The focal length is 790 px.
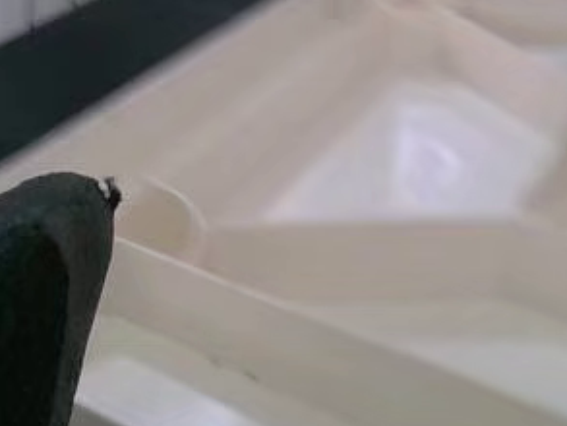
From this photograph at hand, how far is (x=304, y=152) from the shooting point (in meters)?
0.30

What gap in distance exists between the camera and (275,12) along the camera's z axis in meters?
0.36

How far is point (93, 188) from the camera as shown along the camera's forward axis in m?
0.10

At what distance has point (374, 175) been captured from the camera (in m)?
0.29

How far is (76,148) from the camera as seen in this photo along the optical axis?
0.873ft

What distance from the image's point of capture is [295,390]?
7.86 inches

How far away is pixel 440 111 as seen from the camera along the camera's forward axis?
12.45 inches

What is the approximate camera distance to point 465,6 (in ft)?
1.21
